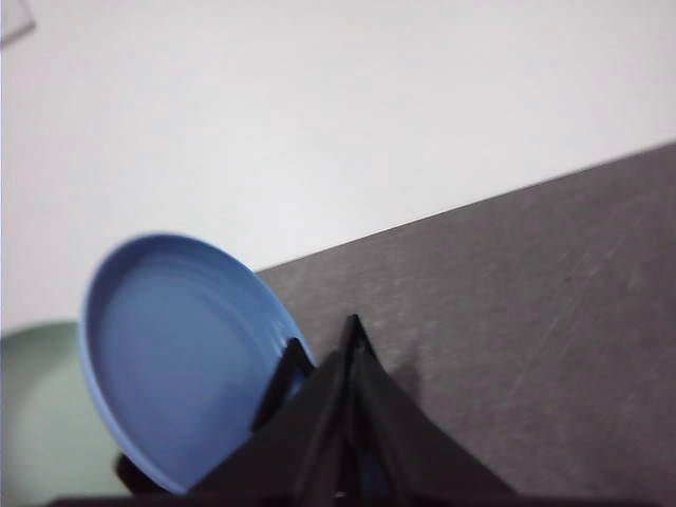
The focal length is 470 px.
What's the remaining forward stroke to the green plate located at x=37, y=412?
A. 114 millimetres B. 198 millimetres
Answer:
B. 198 millimetres
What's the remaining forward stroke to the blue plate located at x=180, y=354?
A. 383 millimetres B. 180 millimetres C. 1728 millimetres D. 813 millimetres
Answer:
B. 180 millimetres
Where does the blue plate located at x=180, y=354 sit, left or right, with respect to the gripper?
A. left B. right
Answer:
A. left
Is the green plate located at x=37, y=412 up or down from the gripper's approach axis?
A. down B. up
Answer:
A. down
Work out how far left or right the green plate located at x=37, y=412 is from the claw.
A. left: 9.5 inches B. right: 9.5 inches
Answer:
A. left: 9.5 inches
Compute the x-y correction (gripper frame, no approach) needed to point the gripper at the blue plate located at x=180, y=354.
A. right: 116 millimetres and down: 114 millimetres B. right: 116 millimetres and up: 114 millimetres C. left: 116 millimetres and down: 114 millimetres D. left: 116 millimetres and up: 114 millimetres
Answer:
C. left: 116 millimetres and down: 114 millimetres
